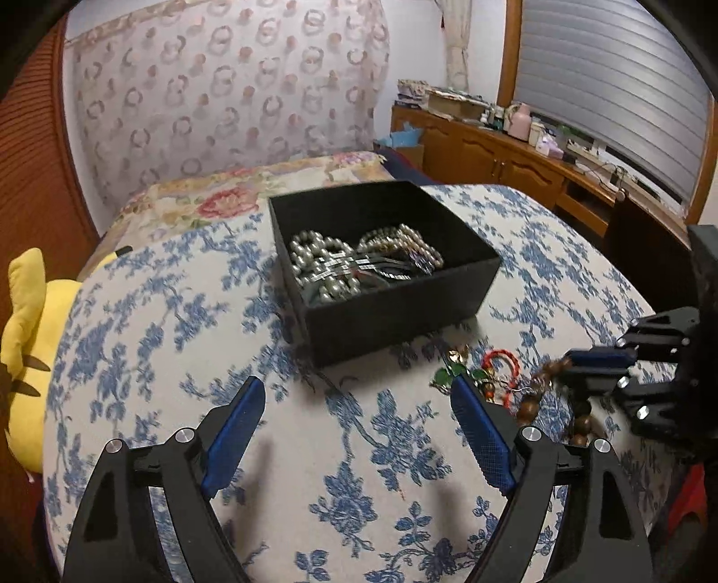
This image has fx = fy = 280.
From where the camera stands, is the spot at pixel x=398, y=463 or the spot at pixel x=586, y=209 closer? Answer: the spot at pixel x=398, y=463
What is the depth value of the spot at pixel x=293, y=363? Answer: 6.6 inches
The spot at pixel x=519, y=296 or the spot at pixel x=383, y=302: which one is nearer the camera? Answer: the spot at pixel x=383, y=302
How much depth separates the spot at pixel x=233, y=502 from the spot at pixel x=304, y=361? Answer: 2.5 inches
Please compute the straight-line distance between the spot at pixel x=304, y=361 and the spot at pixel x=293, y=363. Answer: 0.3 inches
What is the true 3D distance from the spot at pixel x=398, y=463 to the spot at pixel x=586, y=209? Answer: 52.9 inches
